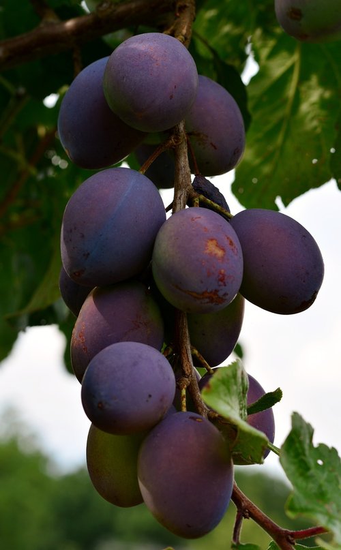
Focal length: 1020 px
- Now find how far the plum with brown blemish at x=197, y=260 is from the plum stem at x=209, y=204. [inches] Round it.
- 2in.
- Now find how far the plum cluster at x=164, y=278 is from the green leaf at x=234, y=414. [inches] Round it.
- 2in.
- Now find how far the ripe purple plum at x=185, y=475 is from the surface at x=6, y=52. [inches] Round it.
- 11in.
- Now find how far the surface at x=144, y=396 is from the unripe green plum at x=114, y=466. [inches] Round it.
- 2in.
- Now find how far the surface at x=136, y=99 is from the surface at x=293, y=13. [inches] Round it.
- 4in.
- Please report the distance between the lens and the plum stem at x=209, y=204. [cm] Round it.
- 42cm.
